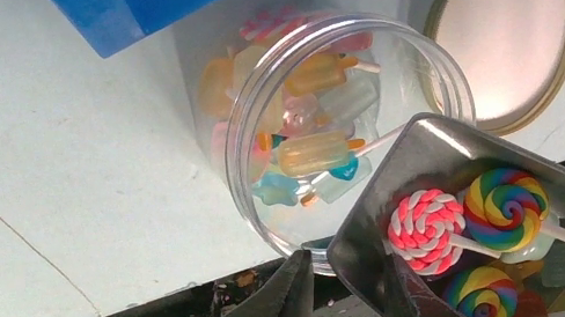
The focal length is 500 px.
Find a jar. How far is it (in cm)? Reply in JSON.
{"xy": [317, 80], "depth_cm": 18.3}
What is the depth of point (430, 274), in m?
0.155
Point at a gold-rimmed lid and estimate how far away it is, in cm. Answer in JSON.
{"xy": [501, 22], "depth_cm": 22.8}
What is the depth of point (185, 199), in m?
0.199
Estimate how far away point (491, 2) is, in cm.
22.2
